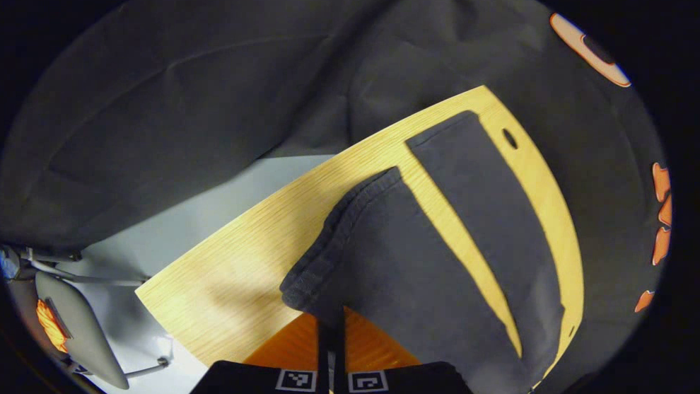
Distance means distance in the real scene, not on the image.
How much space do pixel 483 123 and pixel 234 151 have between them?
2.339 feet

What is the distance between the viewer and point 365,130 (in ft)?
2.82

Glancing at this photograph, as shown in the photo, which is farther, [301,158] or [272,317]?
[301,158]

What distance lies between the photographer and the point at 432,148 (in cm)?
26.5

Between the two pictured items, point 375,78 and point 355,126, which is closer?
point 375,78

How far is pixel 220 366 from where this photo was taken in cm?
5.0

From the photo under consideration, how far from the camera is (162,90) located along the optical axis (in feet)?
1.01

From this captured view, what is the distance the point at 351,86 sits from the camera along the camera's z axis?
70.0 cm

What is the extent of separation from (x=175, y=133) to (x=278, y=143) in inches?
17.14

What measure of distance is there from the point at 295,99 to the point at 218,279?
0.63 metres

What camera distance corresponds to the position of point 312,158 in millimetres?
1038

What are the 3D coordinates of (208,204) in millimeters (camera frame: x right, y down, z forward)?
(-594, 27, 818)

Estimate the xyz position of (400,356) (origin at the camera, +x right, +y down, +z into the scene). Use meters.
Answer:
(0.024, 0.078, 0.073)

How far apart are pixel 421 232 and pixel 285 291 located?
0.14 meters

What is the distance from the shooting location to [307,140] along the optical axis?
3.040 feet

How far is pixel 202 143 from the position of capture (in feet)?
1.78

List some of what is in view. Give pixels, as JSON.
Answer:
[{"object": "chair", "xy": [81, 323]}]

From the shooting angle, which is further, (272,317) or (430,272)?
(430,272)
